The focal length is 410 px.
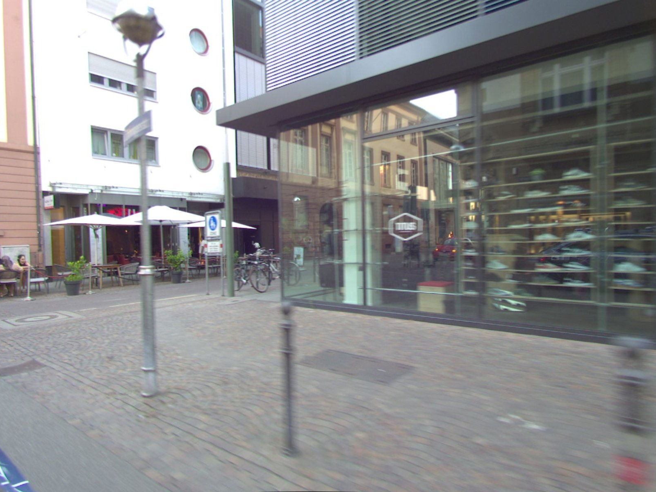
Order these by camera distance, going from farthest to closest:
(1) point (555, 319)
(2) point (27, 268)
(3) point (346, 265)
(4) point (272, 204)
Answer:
1. (4) point (272, 204)
2. (2) point (27, 268)
3. (3) point (346, 265)
4. (1) point (555, 319)

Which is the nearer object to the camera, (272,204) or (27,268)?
(27,268)

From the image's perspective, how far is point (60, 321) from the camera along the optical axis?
309 inches

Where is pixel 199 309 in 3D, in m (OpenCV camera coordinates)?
(-2.73, 1.31, 8.63)

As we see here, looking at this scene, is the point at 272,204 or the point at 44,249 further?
the point at 272,204

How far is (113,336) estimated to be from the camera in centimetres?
1661

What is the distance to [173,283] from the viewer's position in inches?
568

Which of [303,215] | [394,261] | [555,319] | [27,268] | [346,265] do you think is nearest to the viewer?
[555,319]

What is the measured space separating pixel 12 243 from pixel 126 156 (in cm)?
551

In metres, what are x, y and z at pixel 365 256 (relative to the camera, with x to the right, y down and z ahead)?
(0.71, 0.20, 7.76)

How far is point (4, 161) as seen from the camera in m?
13.7

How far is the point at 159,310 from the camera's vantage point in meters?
8.58

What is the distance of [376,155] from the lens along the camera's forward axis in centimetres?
790

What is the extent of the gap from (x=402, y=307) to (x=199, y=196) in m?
15.2

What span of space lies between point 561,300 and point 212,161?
717 inches

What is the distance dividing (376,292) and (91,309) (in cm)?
650

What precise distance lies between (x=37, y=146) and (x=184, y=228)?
237 inches

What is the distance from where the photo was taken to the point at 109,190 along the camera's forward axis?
16.4 meters

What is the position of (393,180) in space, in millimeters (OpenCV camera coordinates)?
(1115, -1095, 7033)

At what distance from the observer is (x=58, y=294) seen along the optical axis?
12228 millimetres

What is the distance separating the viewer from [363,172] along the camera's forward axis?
7.79 m

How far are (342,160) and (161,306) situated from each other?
518cm

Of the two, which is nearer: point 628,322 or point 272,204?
point 628,322
